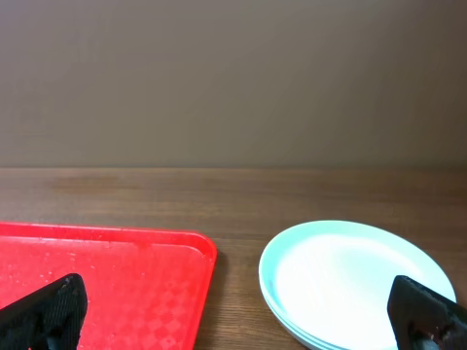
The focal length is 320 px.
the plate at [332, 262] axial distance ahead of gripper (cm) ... 21.8
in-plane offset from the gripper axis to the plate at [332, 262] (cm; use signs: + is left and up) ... -10.8, -17.3
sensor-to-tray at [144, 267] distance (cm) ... 37.3
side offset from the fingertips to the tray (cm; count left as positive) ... +11.2
